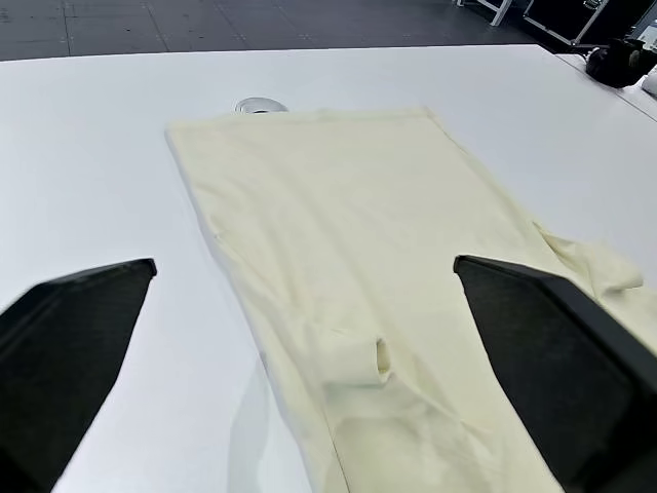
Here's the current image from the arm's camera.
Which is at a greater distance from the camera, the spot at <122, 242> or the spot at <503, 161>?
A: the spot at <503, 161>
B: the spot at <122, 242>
A
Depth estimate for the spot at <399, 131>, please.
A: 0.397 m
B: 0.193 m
A
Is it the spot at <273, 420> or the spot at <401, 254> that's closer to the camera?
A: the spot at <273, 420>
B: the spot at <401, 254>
A
